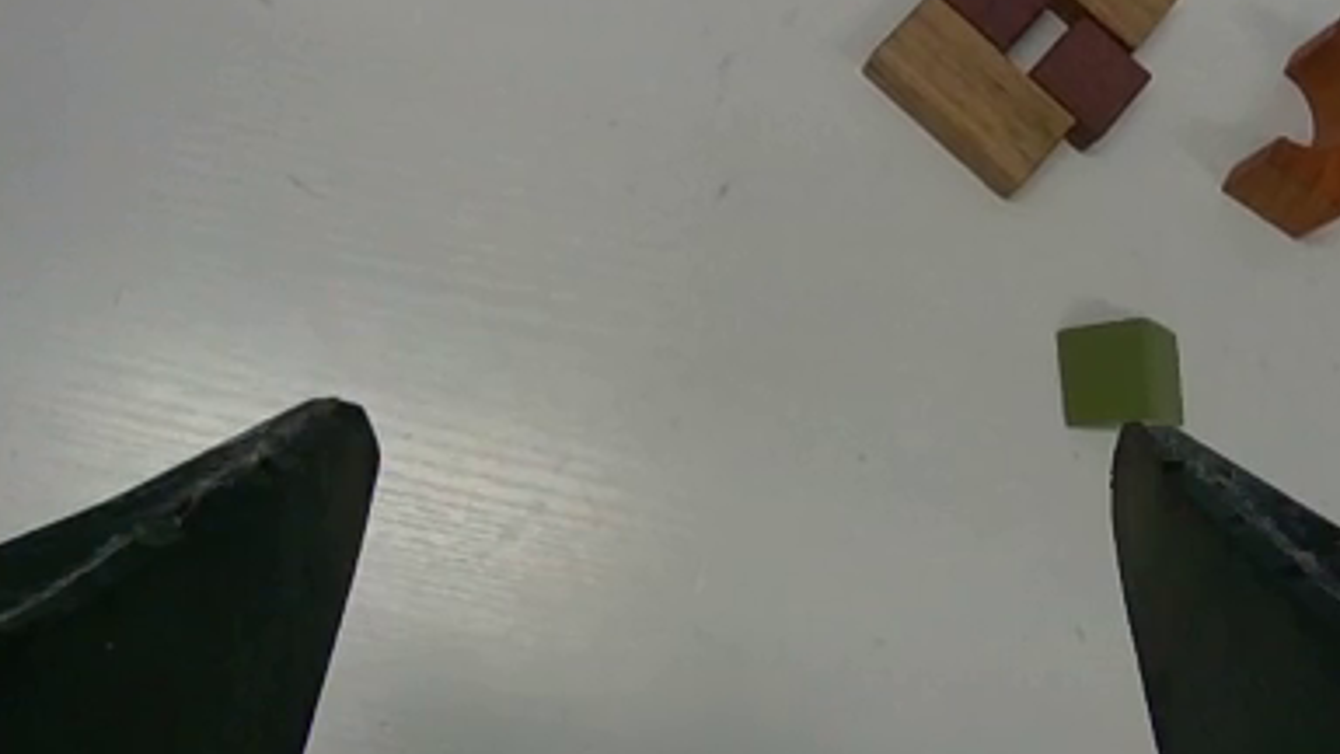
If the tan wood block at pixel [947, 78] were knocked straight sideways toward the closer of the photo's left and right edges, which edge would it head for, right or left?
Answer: Right
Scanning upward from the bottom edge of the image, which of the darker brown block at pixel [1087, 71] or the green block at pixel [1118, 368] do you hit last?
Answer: The darker brown block
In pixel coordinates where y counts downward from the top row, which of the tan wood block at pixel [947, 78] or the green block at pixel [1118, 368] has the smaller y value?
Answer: The tan wood block
